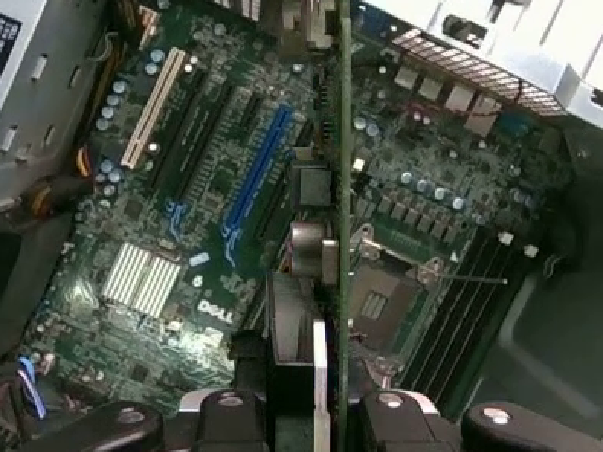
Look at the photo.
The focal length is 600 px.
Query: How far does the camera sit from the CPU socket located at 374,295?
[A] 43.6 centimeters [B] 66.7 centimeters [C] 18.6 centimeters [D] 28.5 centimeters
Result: [A]
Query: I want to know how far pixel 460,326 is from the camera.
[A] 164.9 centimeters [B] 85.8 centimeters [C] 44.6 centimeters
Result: [C]
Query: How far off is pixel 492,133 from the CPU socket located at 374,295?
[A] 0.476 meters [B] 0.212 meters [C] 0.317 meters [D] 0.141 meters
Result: [D]
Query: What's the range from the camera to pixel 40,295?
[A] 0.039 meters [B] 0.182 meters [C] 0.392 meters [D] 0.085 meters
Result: [C]
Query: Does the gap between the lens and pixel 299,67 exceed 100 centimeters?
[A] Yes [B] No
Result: [B]
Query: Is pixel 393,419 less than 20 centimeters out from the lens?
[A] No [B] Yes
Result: [B]
